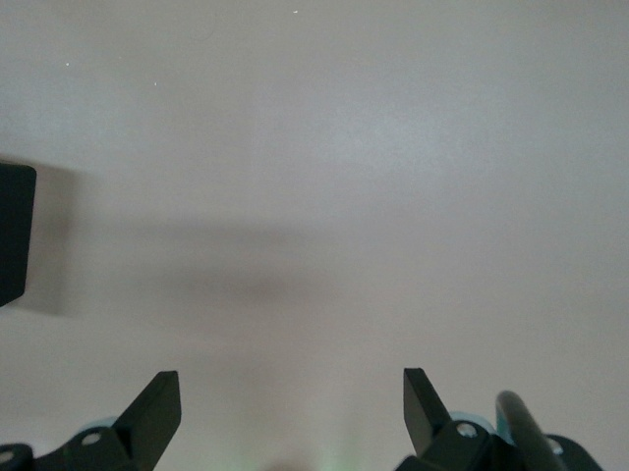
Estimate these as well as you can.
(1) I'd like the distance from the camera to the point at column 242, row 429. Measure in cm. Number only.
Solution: 67.4
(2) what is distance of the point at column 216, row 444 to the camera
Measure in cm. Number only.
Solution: 68.0
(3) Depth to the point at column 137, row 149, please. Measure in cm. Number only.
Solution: 60.3
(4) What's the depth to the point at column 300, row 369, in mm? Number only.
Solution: 655
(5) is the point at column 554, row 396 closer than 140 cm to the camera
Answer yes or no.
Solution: Yes.
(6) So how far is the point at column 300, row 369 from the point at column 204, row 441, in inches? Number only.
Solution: 8.8
